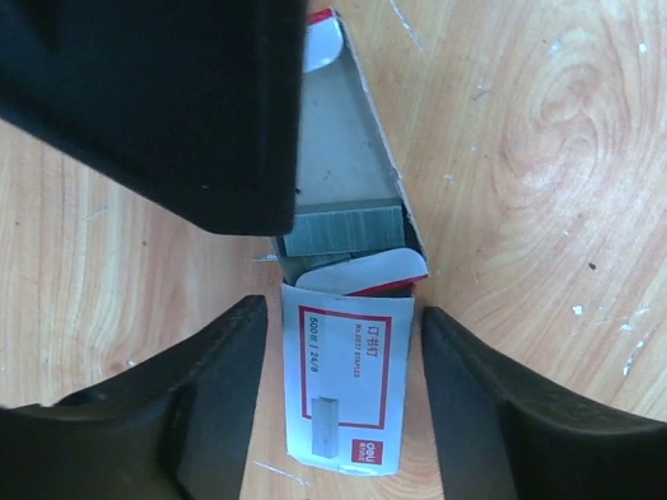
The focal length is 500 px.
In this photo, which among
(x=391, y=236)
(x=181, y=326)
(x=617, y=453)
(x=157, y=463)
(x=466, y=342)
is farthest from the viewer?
(x=181, y=326)

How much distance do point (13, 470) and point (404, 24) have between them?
0.12 meters

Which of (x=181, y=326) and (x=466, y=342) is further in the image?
(x=181, y=326)

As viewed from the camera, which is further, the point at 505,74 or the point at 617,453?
the point at 505,74

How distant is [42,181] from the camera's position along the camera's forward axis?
0.514ft

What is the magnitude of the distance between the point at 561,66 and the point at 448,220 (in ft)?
0.16

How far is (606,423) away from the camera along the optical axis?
6.4 centimetres

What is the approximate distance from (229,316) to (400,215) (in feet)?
0.17

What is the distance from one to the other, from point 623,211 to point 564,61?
43 mm

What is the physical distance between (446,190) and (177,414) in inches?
3.56

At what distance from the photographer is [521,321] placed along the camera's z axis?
147 mm

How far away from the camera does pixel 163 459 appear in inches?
2.82

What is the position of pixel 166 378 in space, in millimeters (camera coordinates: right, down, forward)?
(-29, 22, 86)

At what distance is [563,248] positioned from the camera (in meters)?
0.14

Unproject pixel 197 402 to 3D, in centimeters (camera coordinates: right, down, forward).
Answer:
(-2.3, 2.6, 8.6)

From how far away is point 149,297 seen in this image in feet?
0.55

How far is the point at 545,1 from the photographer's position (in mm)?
113

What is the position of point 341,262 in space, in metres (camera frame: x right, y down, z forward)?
(0.002, 0.004, 0.138)

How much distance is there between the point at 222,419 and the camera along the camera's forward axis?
10.2 centimetres

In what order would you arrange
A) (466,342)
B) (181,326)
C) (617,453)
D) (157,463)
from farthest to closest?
(181,326) → (466,342) → (157,463) → (617,453)

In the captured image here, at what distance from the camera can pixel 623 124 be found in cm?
12.0

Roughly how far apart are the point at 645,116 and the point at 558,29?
3.1cm
